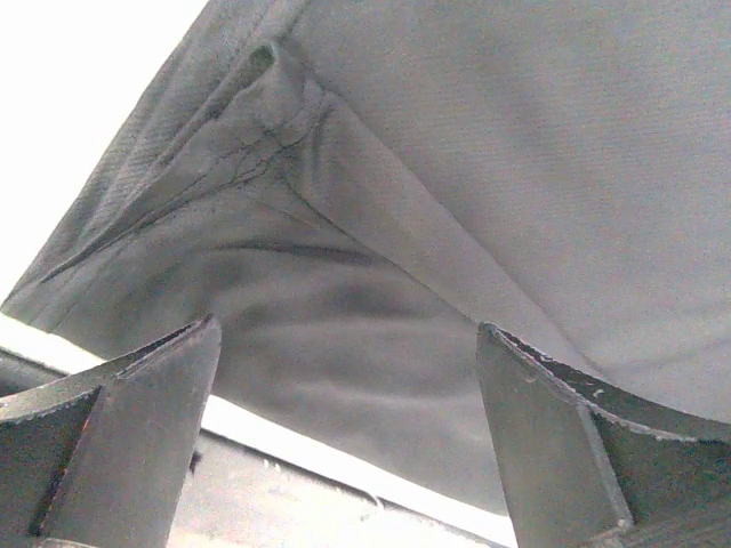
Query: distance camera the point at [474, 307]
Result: 6.9in
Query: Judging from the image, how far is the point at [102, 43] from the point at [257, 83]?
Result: 1.5in
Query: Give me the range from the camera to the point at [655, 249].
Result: 6.8in
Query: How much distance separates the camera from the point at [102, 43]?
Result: 4.2in
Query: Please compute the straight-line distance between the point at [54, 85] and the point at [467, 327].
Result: 6.1in
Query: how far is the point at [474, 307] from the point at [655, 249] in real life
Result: 2.9in
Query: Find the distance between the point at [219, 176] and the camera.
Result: 5.1in
